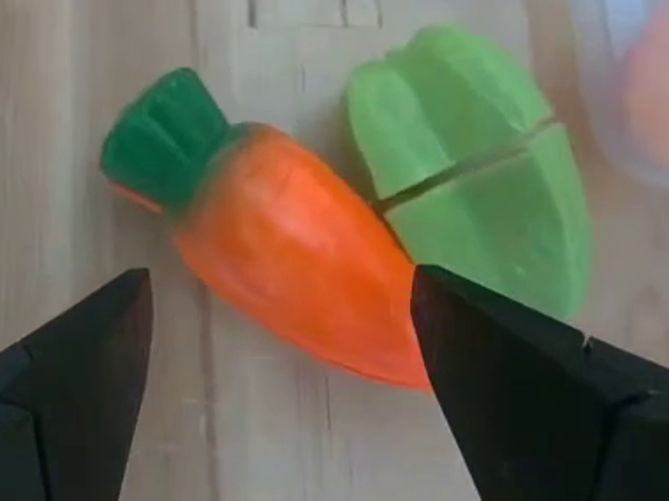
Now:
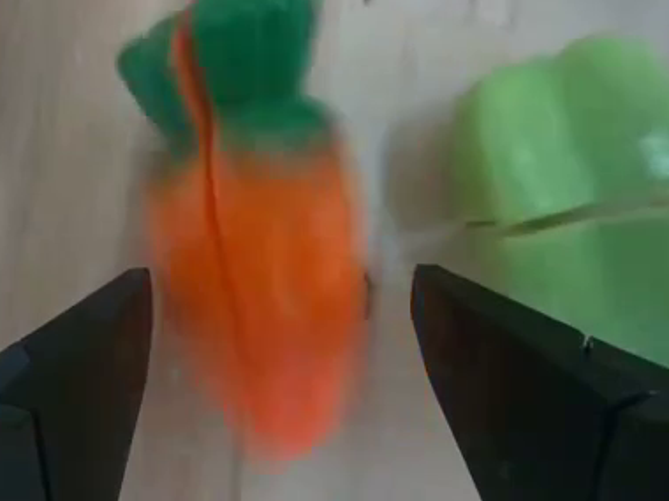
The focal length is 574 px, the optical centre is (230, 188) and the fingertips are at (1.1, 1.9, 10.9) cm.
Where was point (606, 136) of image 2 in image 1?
[453, 108]
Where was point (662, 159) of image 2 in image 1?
[509, 117]
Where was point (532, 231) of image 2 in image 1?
[409, 198]
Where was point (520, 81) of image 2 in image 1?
[379, 76]
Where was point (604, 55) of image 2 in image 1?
[442, 42]
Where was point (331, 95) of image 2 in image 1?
[241, 113]
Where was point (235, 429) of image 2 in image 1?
[208, 425]
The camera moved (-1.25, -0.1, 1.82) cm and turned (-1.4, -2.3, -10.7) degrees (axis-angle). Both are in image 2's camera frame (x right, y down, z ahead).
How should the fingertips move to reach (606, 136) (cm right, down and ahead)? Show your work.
Same point in image 1: (453, 108)
Lens distortion: small
With the camera's turn undone = (453, 108) rotated by (1.4, 2.3, 10.7) degrees = (493, 138)
Parallax in x = 493 - 606 = -113 px
Pixels from centre = 493 - 230 = 263 px
Depth = (focal length × move right - pixels from centre × move ahead) / parallax = (574 × (-1.25) - 263 × 1.82) / (-113) = (-717.5 - 478.66) / (-113) = -1196.16 / (-113) = 10.6 cm
Right of the camera = (x - centre x) × depth / focal length = (606 - 230) × 10.6 / 574 = 6.9 cm
Down from the camera = (y - centre y) × depth / focal length = (136 - 188) × 10.6 / 574 = -1.0 cm
From the fingertips = (right, down, depth) - fingertips = (6.9, -1.0, 10.6) - (1.1, 1.9, 10.9) = (5.8, -2.9, -0.3) cm
Between the fingers? no
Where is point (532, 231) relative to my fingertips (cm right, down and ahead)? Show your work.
Same point in image 1: (409, 198)
Lens distortion: small
With the camera's turn undone = (409, 198) rotated by (1.4, 2.3, 10.7) degrees = (431, 220)
Parallax in x = 431 - 532 = -101 px
Pixels from centre = 431 - 230 = 201 px
Depth = (focal length × move right - pixels from centre × move ahead) / parallax = (574 × (-1.25) - 201 × 1.82) / (-101) = (-717.5 - 365.82) / (-101) = -1083.32 / (-101) = 10.7 cm
Right of the camera = (x - centre x) × depth / focal length = (532 - 230) × 10.7 / 574 = 5.6 cm
Down from the camera = (y - centre y) × depth / focal length = (231 - 188) × 10.7 / 574 = 0.8 cm
From the fingertips = (right, down, depth) - fingertips = (5.6, 0.8, 10.7) - (1.1, 1.9, 10.9) = (4.5, -1.1, -0.2) cm
Between the fingers? maybe
